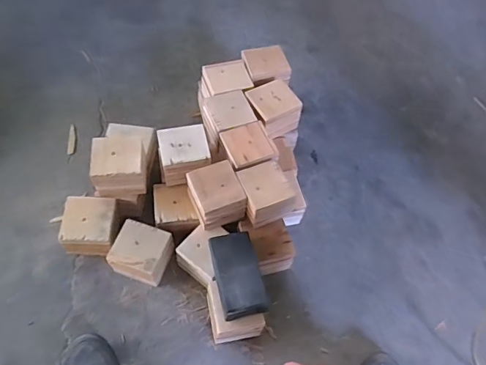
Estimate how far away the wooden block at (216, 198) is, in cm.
80.8
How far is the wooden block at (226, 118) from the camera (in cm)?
90.0
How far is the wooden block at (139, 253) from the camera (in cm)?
82.1
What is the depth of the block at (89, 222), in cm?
84.4
